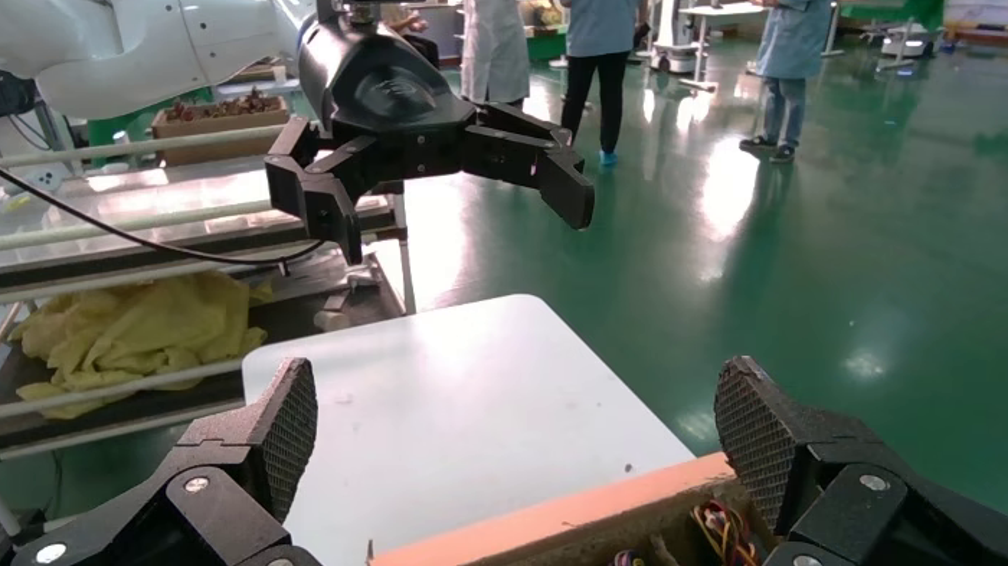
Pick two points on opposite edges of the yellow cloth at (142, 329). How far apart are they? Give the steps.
Real span ≈ 59.6 cm
Endpoints: (25, 352), (247, 310)
Span in the image = √((247 − 25)² + (352 − 310)²) = 226 px
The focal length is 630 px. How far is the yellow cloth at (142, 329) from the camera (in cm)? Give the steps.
Distance = focal length × real span / span in the image = 630 × 59.6 / 226 = 166.1 cm
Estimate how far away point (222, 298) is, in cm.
170.4
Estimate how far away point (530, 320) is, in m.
1.198
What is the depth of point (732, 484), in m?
0.470
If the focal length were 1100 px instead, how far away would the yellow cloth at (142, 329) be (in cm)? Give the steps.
Distance = focal length × real span / span in the image = 1100 × 59.6 / 226 = 290.1 cm
